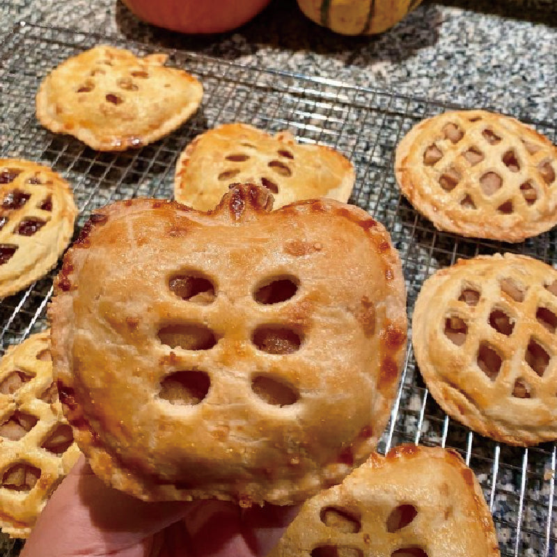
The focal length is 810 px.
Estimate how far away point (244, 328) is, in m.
0.273
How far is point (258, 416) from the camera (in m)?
0.271
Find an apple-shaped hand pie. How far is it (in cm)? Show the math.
Location: (230, 346)
Edge pixels: (54, 363), (405, 326)
Apparent size = √((405 - 54)² + (363 - 326)²) = 353 px
Actual size ≈ 12.3 cm
Depth = focal length · actual size / apparent size = 810 · 12.3 / 353 = 28.2 cm
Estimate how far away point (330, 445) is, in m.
0.279
